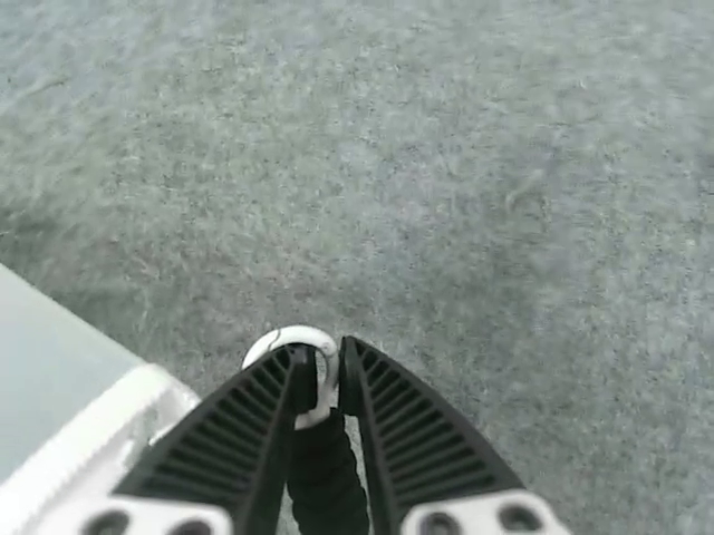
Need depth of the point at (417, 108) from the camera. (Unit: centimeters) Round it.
I'd say 28 cm.
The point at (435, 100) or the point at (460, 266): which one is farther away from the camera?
I'd go with the point at (435, 100).
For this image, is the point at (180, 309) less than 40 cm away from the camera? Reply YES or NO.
YES
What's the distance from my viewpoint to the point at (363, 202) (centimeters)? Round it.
Around 26 cm.
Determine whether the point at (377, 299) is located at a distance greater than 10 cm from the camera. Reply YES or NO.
YES
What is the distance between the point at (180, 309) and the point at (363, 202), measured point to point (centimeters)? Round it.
Looks like 10 cm.
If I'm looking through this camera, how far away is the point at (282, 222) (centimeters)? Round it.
Close to 25 cm.
